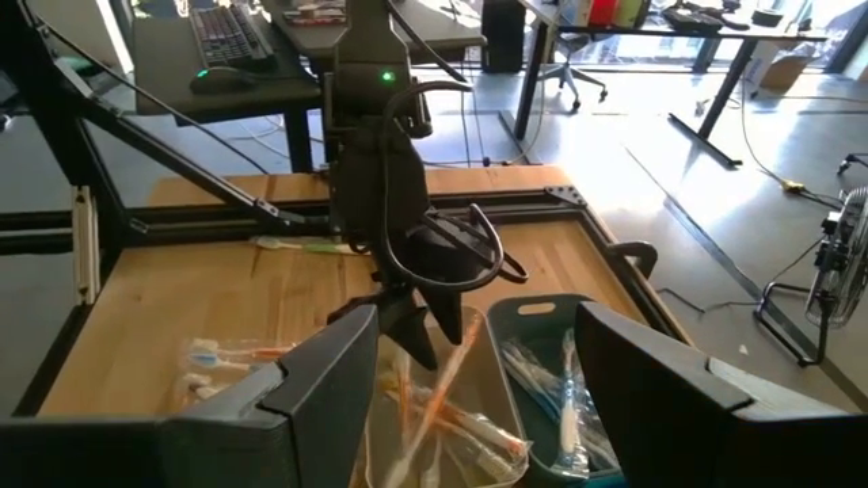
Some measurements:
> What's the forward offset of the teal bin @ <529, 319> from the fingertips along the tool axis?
About 36.7 centimeters.
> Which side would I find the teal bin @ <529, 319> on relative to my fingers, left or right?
Right.
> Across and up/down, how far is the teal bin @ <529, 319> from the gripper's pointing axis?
Right: 9.3 centimeters; down: 21.6 centimeters.
